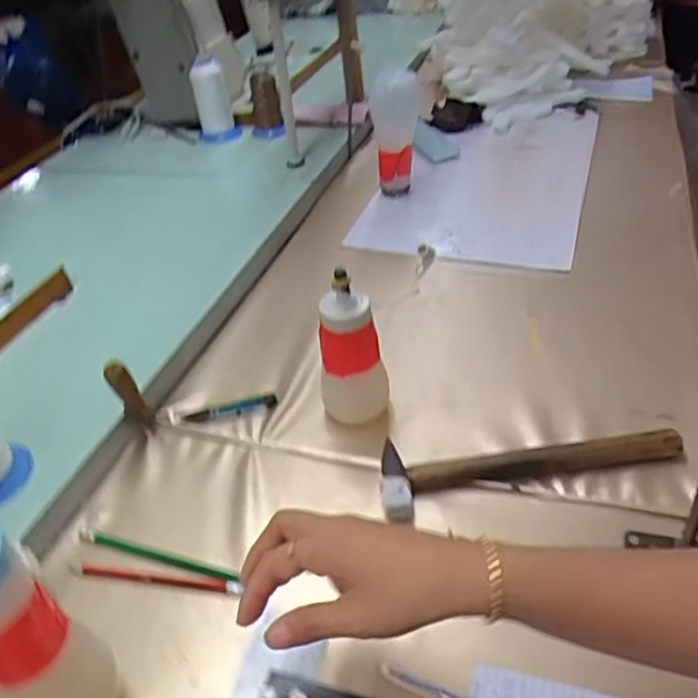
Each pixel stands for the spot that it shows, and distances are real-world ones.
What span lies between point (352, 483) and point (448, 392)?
0.145 m

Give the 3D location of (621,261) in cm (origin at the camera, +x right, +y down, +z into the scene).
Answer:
(34.9, -11.2, 84.3)

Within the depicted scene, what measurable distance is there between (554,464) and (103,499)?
391 millimetres

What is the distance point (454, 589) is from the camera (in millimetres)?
347

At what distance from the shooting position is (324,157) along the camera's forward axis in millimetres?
1058

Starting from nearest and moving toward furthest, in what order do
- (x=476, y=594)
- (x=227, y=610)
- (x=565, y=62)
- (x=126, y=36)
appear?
(x=476, y=594), (x=227, y=610), (x=126, y=36), (x=565, y=62)

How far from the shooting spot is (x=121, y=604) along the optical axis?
500mm

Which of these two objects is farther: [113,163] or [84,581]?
[113,163]

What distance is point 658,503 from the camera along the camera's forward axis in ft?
1.716

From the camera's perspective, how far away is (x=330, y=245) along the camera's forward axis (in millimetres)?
1041

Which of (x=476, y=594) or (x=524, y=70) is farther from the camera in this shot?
(x=524, y=70)

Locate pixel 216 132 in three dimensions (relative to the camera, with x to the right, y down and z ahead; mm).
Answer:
(-236, -386, 1175)

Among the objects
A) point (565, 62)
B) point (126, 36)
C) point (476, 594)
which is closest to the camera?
point (476, 594)

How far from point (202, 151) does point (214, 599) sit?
83.3 centimetres

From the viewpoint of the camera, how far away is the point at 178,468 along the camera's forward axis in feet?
2.005

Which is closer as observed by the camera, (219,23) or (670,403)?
(670,403)

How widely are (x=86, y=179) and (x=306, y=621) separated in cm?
101.6

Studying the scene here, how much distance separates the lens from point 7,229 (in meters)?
1.205

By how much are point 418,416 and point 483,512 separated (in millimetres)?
123

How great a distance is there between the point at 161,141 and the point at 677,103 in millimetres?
958

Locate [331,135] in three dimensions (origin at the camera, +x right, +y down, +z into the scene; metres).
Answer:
(-0.028, -0.353, 1.092)

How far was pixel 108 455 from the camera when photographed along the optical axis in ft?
2.027

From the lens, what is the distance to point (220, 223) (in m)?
1.171
